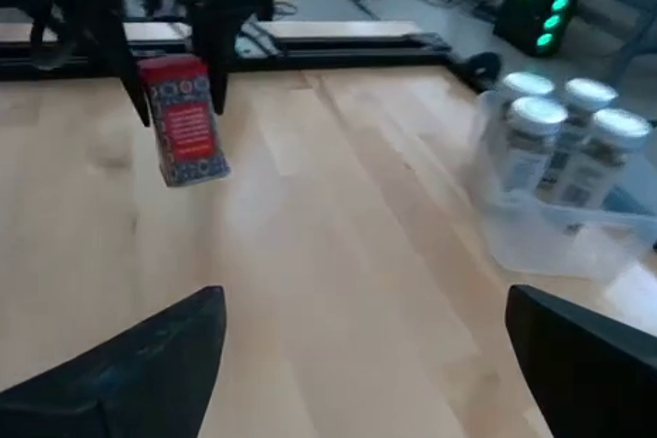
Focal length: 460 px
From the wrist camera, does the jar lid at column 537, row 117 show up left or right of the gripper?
Right
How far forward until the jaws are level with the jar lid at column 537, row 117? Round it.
About 12in
